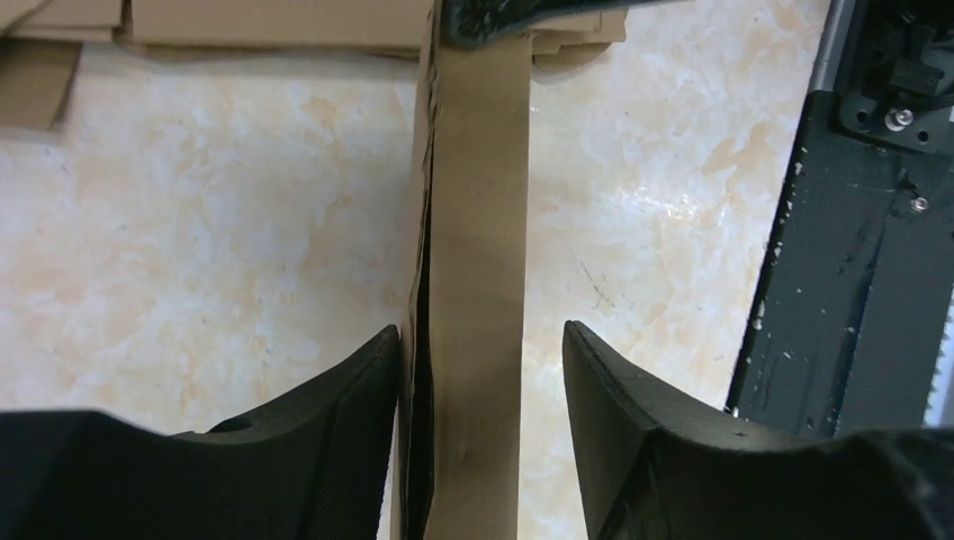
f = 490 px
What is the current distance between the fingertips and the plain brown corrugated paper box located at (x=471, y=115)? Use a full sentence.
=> From the fingertips, the distance to the plain brown corrugated paper box located at (x=471, y=115) comes to 6.6 centimeters.
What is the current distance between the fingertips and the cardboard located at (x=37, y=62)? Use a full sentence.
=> From the fingertips, the distance to the cardboard located at (x=37, y=62) comes to 28.9 centimeters.
